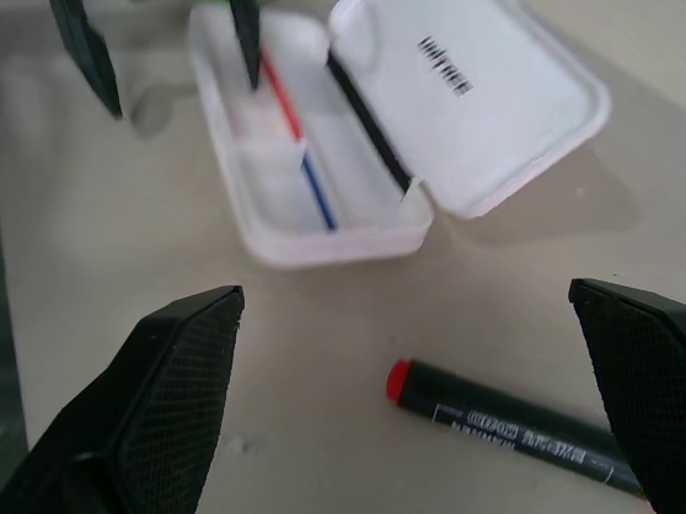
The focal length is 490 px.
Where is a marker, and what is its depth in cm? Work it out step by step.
Location: (513, 428)
Edge pixels: (511, 448), (528, 402)
Size in the image = sqrt((528 - 511)^2 + (448 - 402)^2) = 49 px
Physical size: about 1.9 cm
Depth = focal length * physical size / size in the image = 490 * 1.9 / 49 = 19.0 cm
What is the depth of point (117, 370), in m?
0.064
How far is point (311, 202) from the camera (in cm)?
25.0
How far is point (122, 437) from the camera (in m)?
0.056
